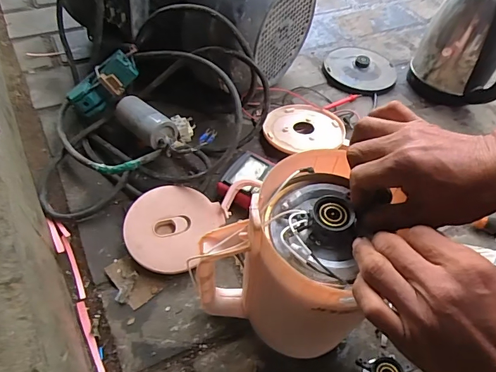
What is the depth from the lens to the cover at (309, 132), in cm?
69.6
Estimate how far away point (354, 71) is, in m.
0.811
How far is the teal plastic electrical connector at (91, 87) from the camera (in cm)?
63.8
